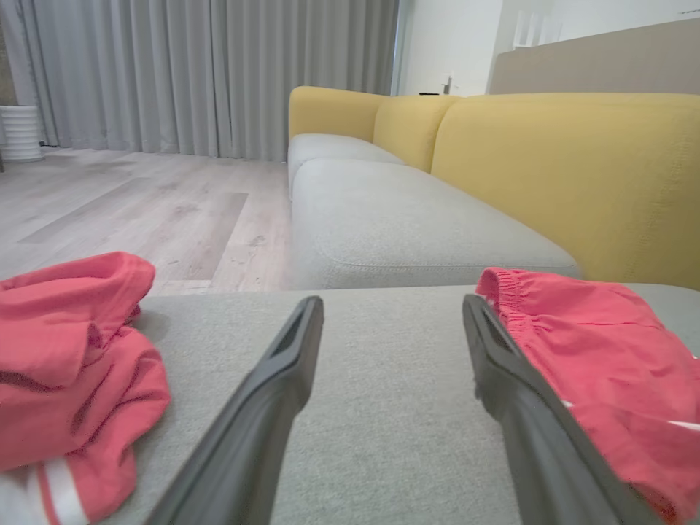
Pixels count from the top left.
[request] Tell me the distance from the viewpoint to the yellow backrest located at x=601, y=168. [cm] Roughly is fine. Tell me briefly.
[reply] The camera is separated from the yellow backrest located at x=601, y=168 by 69 cm.
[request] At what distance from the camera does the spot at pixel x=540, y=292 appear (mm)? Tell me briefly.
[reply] Looking through the camera, the spot at pixel x=540, y=292 is about 288 mm away.
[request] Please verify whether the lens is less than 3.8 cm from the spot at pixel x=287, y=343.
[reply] no
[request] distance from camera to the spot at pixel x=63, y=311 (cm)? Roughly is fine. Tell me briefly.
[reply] The spot at pixel x=63, y=311 sits 26 cm from the camera.
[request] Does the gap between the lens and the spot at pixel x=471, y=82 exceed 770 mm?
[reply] yes
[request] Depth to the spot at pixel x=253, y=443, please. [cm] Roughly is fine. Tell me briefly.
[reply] The spot at pixel x=253, y=443 is at a depth of 6 cm.
